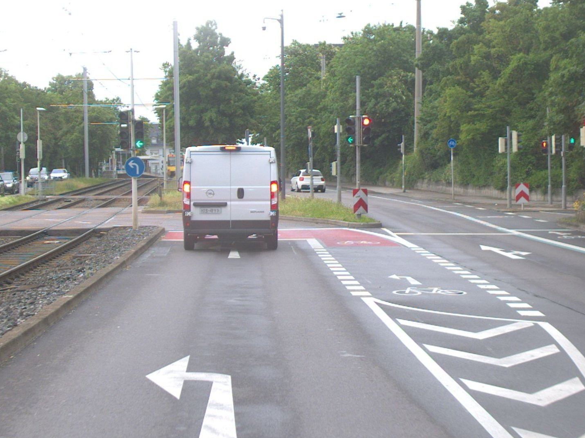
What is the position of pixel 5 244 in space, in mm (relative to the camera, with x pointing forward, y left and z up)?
(36146, 7425, -657)

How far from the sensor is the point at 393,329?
1450cm

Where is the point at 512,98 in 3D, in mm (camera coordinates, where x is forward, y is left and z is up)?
(68700, -10727, 5838)

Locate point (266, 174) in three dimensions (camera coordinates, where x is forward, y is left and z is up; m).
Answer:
(28.95, 0.54, 0.92)

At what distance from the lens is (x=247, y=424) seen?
8773mm

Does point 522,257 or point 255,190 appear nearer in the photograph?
point 522,257

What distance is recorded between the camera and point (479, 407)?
9.61m

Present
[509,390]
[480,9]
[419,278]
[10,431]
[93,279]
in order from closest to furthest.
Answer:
[10,431] → [509,390] → [93,279] → [419,278] → [480,9]

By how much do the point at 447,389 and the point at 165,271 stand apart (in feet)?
43.3

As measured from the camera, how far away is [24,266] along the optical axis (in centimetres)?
2792

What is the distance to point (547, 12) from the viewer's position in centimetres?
6624

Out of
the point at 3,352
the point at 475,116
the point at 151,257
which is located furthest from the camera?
the point at 475,116

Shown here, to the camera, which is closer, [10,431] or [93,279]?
[10,431]

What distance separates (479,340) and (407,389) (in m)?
3.49

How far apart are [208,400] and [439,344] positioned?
3.88m

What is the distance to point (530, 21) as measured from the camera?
66123mm

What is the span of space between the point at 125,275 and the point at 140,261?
122 inches

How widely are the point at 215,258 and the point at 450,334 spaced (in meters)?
13.1

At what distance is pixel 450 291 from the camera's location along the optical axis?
19114 millimetres

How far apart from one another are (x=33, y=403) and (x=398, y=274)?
13471 millimetres

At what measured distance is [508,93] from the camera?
7061cm

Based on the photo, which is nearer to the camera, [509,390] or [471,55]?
[509,390]

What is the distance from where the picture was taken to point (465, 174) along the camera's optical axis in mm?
77116
